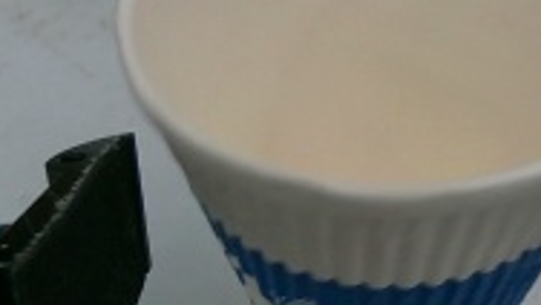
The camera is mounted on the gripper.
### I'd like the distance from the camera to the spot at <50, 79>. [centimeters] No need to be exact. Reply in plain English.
The depth is 23 cm.

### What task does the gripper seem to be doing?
Approaching a cup, perhaps to grasp it

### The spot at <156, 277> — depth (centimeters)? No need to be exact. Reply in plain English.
That's 17 cm.

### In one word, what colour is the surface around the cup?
Grey

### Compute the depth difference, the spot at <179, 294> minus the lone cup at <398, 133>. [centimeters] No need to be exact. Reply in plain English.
Around 5 cm deeper.

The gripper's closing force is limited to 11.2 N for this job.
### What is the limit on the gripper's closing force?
11.2 N

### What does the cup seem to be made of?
It seems to be made of paper or thin card with a ridged outer wall.

